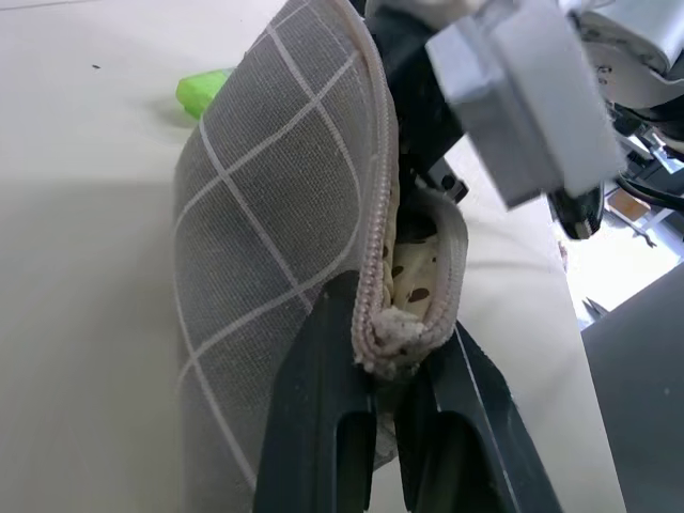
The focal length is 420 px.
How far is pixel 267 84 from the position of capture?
0.111 metres

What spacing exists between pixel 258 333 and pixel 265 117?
0.056 metres

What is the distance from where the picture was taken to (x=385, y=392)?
0.216 feet

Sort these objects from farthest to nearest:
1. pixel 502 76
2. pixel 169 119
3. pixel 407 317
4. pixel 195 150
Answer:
pixel 169 119 > pixel 195 150 > pixel 502 76 > pixel 407 317

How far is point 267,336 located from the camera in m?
0.101

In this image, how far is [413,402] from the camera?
65 mm

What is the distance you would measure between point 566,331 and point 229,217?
11.25 inches

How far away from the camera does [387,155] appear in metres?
0.088

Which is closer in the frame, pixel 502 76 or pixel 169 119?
pixel 502 76

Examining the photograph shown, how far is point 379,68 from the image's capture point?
0.095m

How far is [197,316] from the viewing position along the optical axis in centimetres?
11.0

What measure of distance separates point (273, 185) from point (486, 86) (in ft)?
0.182

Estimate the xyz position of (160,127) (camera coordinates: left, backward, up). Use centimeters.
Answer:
(11.3, -26.1, 8.2)

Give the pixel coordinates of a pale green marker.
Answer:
(204, 92)

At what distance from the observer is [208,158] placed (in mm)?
117

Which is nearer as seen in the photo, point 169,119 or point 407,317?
point 407,317

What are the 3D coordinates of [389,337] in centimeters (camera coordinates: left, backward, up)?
(-0.7, -6.2, -1.2)

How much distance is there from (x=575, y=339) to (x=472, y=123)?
0.880 ft
